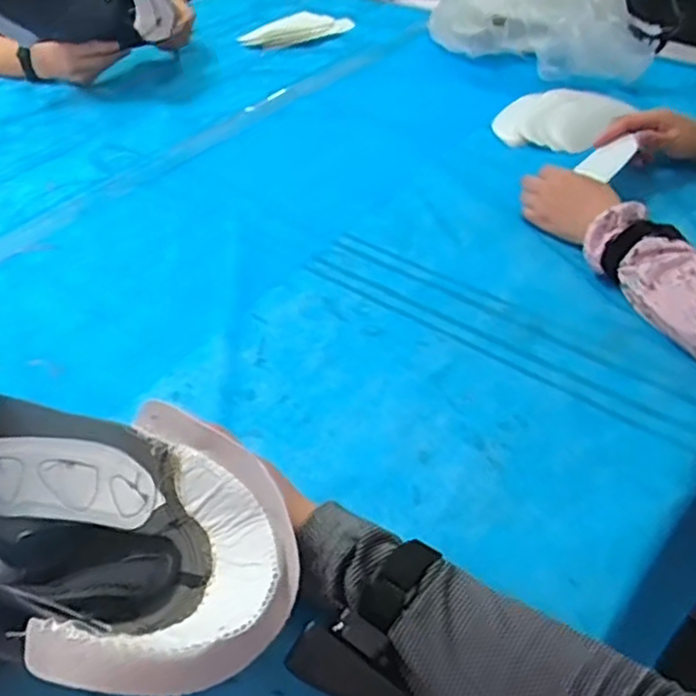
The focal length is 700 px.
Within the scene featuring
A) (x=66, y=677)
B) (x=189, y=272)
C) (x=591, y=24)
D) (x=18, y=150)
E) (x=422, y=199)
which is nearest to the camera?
(x=66, y=677)

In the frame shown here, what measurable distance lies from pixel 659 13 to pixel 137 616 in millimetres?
1223

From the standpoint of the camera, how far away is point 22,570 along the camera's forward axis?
47.4 cm

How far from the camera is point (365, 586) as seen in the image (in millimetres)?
430

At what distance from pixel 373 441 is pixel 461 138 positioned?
1.774ft

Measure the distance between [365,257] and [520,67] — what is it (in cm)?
52.7

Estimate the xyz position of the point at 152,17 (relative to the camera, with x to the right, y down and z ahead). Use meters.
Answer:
(-0.313, -0.529, 1.101)

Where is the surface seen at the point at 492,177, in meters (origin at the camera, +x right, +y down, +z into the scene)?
(0.180, -0.215, 0.887)

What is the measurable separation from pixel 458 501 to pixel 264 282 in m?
0.326

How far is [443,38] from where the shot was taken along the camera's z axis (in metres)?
1.224

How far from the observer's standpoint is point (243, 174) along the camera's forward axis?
0.920 m

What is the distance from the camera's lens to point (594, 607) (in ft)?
1.590

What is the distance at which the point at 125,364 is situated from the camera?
2.152 feet

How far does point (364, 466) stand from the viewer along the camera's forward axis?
1.877 ft

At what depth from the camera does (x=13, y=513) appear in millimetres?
470

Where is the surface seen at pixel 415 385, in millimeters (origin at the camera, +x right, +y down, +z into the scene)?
(61, 34, 645)

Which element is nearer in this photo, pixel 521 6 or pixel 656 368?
pixel 656 368

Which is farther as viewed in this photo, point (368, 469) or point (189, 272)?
point (189, 272)

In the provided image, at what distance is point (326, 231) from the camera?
82.3 cm

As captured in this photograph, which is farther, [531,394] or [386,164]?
[386,164]

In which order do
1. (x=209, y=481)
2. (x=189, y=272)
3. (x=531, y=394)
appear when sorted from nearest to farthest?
(x=209, y=481) < (x=531, y=394) < (x=189, y=272)

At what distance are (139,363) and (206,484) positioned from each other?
240mm

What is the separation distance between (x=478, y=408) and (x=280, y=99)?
692 mm
